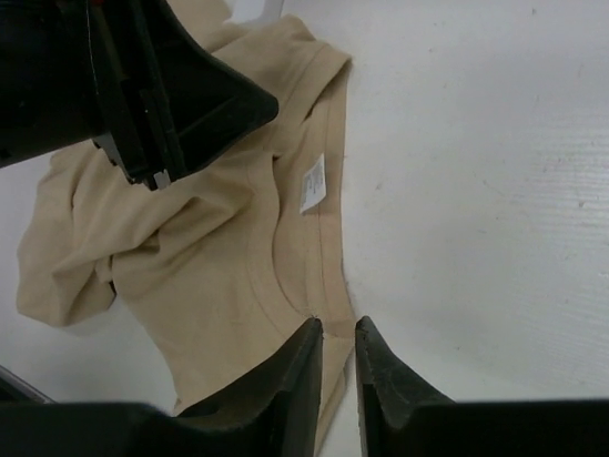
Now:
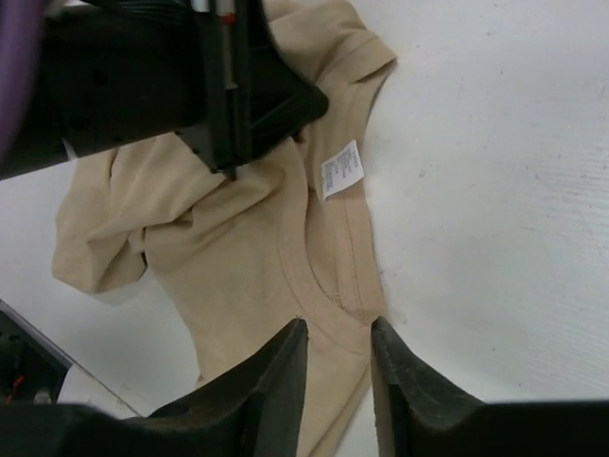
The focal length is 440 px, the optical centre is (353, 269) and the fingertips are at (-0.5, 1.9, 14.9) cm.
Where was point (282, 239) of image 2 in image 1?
[250, 258]
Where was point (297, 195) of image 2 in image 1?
[265, 214]
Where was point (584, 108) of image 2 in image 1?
[522, 115]
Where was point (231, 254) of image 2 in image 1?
[200, 276]
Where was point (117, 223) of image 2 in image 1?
[82, 254]
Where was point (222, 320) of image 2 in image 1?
[195, 342]
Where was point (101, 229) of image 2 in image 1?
[66, 261]
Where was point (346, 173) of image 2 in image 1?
[316, 188]
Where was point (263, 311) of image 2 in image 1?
[236, 330]
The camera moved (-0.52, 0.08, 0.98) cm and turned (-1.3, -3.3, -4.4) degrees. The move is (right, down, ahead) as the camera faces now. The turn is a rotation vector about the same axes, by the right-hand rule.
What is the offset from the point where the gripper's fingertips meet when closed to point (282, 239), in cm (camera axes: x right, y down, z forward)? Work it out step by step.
Same point in image 1: (250, 258)
Lens distortion: small
Corrected for the turn = (250, 258) rotated by (1.3, 3.3, 4.4) degrees = (278, 241)
Shift in x = 278 - 282 = -4 px, too small to triangulate
Depth ≈ 28.1 cm
Right of the camera = (x - centre x) · depth / focal length = (282 - 353) · 28.1 / 440 = -4.5 cm
Down from the camera = (y - centre y) · depth / focal length = (239 - 269) · 28.1 / 440 = -1.9 cm
Offset = (right, down, depth) - fingertips = (-4.5, -1.9, 28.1) - (-0.5, 1.9, 14.9) = (-4.0, -3.8, 13.2) cm
Is that point where the fingertips would close? no
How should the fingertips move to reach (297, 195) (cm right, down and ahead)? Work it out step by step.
Same point in image 1: (265, 214)
Lens distortion: small
Corrected for the turn = (265, 214) rotated by (1.3, 3.3, 4.4) degrees = (296, 199)
Shift in y = 199 - 195 = 4 px, too small to triangulate
Depth ≈ 28.6 cm
Right of the camera = (x - centre x) · depth / focal length = (297 - 353) · 28.6 / 440 = -3.6 cm
Down from the camera = (y - centre y) · depth / focal length = (195 - 269) · 28.6 / 440 = -4.8 cm
Offset = (right, down, depth) - fingertips = (-3.6, -4.8, 28.6) - (-0.5, 1.9, 14.9) = (-3.1, -6.7, 13.7) cm
Is that point where the fingertips would close? no
